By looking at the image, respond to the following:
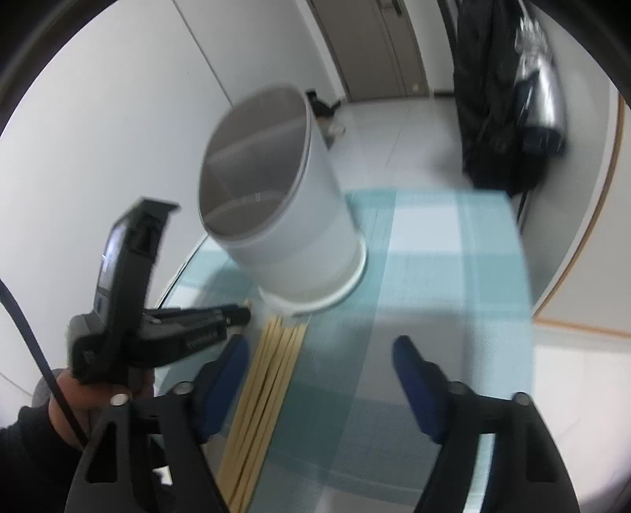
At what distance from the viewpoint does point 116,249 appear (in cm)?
11.0

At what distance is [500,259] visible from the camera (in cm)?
18.2

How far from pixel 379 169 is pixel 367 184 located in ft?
0.474

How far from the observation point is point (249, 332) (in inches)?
9.06

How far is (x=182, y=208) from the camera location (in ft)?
3.194

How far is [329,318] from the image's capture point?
211mm

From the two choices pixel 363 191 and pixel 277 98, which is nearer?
pixel 277 98

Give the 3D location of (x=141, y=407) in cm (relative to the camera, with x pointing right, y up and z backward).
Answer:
(-6.4, -4.8, -5.8)

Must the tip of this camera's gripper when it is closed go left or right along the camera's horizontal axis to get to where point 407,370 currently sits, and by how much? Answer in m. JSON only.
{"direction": "right", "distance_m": 0.033}

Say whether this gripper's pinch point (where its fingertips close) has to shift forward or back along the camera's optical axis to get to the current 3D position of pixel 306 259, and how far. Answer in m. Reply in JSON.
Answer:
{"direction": "forward", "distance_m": 0.041}

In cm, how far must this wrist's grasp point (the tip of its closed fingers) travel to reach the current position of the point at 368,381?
6.6

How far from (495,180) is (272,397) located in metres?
0.488

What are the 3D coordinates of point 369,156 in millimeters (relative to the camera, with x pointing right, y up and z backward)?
(260, 648, -1224)

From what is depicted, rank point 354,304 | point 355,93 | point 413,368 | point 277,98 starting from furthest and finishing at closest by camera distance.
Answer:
point 355,93 → point 354,304 → point 277,98 → point 413,368

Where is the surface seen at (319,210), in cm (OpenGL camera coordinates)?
(-0.2, 4.1, -15.4)

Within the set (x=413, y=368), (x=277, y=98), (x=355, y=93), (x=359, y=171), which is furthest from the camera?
(x=355, y=93)

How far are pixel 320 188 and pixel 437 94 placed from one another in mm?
2485

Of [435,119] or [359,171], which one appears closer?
[359,171]

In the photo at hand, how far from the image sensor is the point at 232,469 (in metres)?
0.144

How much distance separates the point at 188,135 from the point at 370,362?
4.039ft

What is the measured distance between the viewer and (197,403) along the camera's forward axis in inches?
2.53

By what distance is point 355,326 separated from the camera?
0.198 meters

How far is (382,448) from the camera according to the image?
0.132m

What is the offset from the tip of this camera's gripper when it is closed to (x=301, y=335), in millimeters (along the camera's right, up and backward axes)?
(-20, -18, -80)

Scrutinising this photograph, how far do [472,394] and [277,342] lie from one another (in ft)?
0.578

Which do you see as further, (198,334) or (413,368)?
(198,334)

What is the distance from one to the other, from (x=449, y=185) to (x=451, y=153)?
322 millimetres
